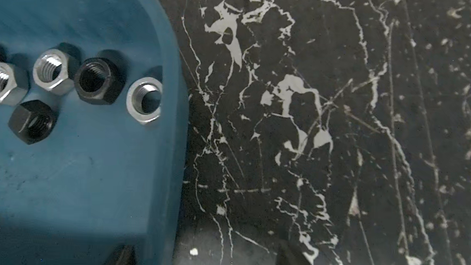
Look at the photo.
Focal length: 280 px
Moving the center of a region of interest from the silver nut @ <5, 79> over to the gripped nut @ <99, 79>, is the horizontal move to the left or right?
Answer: Right
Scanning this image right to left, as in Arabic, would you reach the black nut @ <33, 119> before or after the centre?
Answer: After
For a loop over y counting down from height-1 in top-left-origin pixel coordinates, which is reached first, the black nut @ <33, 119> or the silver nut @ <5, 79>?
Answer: The black nut
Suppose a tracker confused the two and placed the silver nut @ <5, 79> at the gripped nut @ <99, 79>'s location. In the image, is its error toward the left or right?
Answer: Right
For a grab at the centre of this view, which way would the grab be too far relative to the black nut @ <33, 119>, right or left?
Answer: Right
